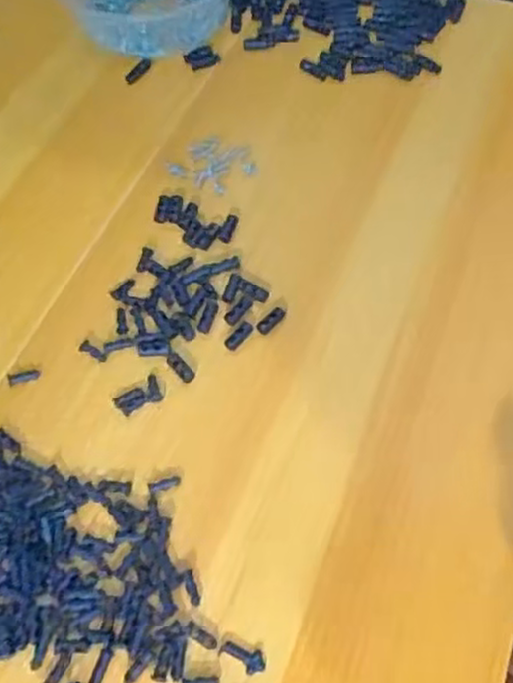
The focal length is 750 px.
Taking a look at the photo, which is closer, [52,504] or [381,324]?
[52,504]

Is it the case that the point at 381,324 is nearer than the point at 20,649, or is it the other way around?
the point at 20,649

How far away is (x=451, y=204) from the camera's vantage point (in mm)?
506

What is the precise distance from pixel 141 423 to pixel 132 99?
0.25 metres

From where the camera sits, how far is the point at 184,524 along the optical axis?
1.259 ft

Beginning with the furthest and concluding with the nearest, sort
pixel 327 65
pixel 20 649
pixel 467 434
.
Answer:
pixel 327 65
pixel 467 434
pixel 20 649

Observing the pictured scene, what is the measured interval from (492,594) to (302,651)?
0.10 metres

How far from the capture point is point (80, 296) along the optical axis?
17.74 inches

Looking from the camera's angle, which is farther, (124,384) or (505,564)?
(124,384)

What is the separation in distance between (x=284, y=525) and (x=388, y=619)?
0.07 metres

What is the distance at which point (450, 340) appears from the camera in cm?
44.9

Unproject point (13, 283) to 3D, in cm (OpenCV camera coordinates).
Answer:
(-14.5, -3.7, 45.9)

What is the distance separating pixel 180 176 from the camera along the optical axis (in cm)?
48.8

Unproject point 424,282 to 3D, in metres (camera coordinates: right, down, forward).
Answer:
(0.109, -0.039, 0.472)

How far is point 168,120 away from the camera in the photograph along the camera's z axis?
51.9 centimetres

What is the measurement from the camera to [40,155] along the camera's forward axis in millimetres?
507

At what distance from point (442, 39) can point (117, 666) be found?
0.48m

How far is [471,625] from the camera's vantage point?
36.4cm

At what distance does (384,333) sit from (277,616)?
0.17m

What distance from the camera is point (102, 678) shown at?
1.160 ft

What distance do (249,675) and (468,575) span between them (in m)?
0.12

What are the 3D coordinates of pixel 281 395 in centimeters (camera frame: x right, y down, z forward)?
(1.5, 2.8, 41.9)

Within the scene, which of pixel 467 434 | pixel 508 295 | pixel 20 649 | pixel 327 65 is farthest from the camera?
pixel 327 65
